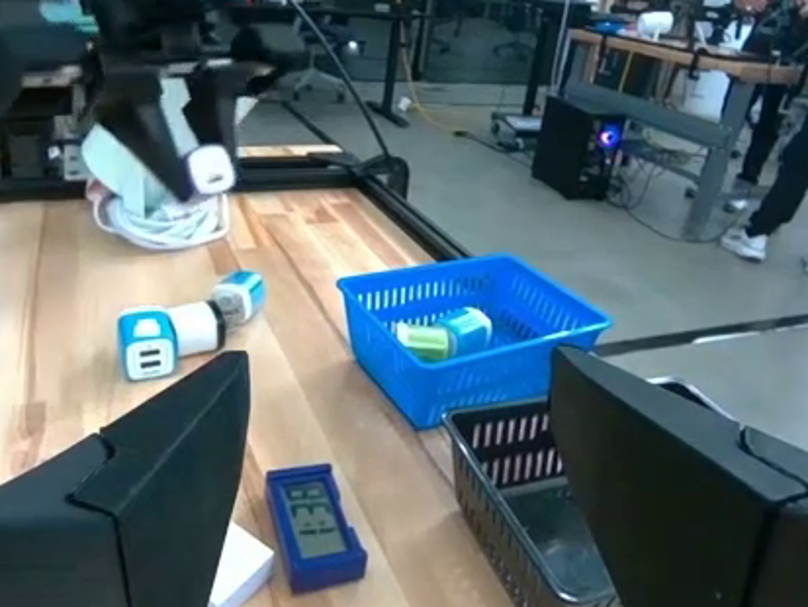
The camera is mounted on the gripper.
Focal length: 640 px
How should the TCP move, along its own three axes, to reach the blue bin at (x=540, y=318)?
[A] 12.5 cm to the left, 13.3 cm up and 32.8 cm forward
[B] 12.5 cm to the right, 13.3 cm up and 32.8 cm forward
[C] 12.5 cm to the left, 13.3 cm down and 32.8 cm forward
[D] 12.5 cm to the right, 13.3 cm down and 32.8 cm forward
[D]
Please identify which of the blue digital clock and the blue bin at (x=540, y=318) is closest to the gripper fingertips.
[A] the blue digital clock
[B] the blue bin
[A]
